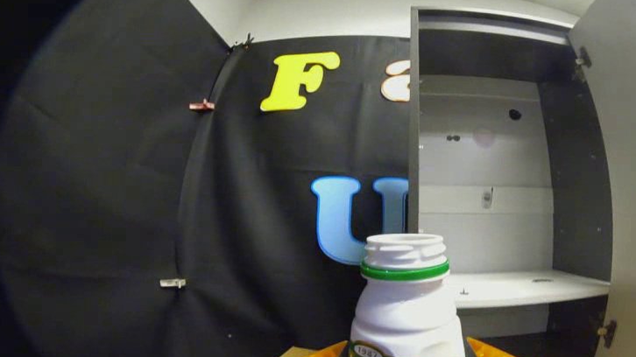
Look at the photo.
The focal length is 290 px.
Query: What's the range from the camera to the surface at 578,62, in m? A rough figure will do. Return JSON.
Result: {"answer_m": 0.33}
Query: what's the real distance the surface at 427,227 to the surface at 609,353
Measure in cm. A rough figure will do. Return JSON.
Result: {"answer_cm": 50}
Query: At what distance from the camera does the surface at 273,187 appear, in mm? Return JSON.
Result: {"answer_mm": 922}
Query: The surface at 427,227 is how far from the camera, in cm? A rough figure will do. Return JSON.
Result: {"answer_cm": 60}
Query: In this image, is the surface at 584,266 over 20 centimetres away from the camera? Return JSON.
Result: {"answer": true}
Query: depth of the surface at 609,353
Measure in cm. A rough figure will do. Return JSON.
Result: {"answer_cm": 16}
